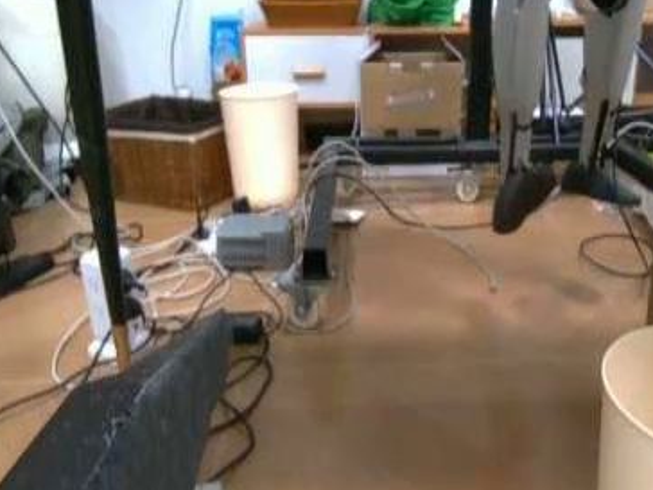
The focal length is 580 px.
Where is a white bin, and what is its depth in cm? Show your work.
Pixel: (261, 112)
Endpoints: (227, 146), (296, 145)
Apparent size = √((296 − 227)² + (146 − 145)²) = 69 px
Physical size ≈ 20.6 cm
Depth = focal length × physical size ÷ apparent size = 580 × 20.6 ÷ 69 = 173.2 cm
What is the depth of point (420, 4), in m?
2.101
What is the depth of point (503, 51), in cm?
109.1
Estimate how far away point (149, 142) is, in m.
1.787
